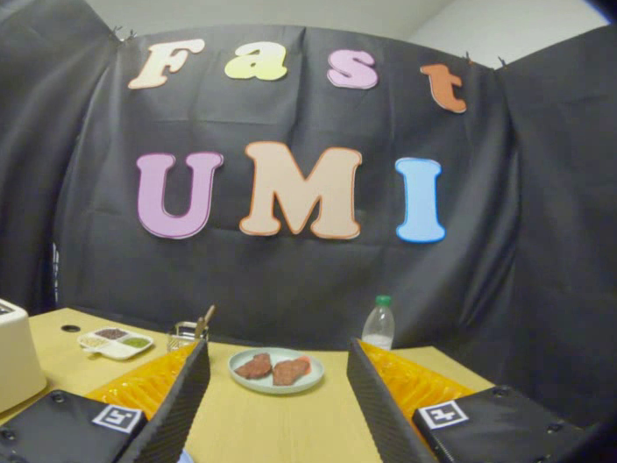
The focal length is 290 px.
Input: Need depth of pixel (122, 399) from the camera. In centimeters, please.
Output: Roughly 7.2 centimeters from the viewpoint.
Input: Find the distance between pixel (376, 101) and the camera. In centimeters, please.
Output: About 91.6 centimeters.
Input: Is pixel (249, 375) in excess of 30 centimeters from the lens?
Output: Yes.
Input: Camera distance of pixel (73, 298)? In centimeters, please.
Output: Roughly 74.6 centimeters.
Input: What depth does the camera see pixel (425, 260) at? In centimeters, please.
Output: Looks like 85.2 centimeters.
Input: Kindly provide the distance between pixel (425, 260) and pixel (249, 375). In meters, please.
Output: About 0.642 meters apart.
